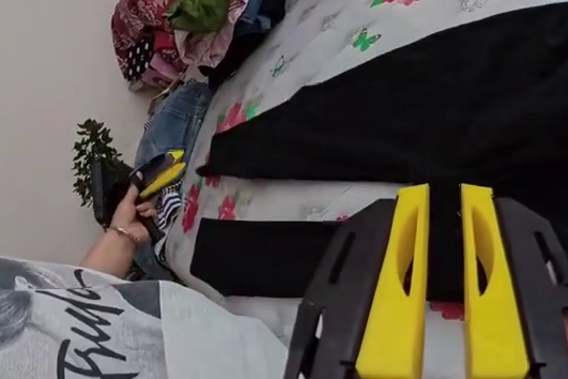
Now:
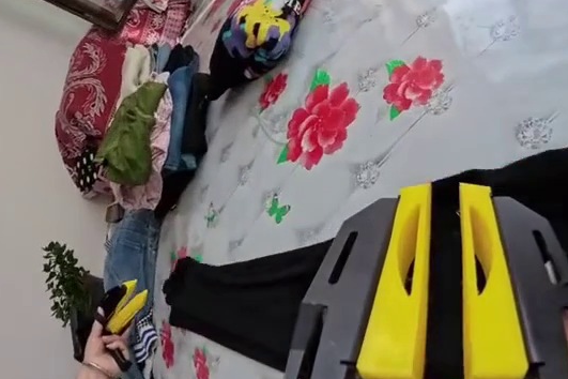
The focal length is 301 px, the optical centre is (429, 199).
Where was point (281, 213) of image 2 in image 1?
[369, 42]
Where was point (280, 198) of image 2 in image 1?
[370, 31]
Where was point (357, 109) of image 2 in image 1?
out of view
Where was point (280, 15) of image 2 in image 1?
out of view
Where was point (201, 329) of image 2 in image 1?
[239, 174]
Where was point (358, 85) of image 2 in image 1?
out of view
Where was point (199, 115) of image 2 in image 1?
out of view
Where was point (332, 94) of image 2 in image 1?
out of view
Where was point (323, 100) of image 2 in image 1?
out of view
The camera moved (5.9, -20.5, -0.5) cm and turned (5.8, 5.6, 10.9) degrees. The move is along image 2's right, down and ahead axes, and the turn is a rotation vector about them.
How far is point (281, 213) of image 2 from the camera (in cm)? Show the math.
In image 1: (369, 42)
Lens distortion: too large to triangulate
Depth ≈ 46.0 cm
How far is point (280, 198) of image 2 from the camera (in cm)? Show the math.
In image 1: (370, 31)
Lens distortion: too large to triangulate
Depth ≈ 47.1 cm
